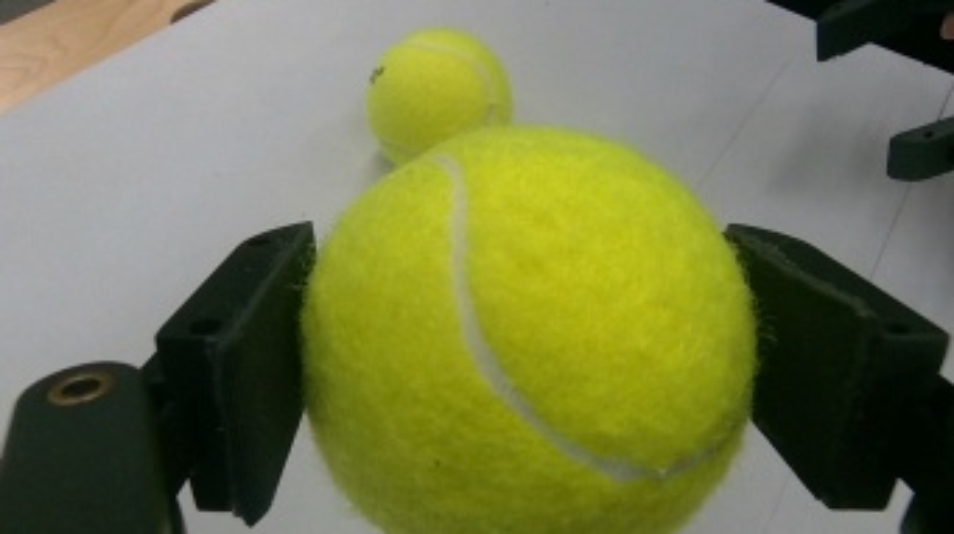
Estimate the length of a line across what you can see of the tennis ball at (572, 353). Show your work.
Physical span: about 6.6 cm
Edge pixels: (303, 353), (753, 353)
Apparent span = 753 - 303 = 450 px
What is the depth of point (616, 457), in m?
0.077
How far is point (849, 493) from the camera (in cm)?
8.4
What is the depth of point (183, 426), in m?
0.078
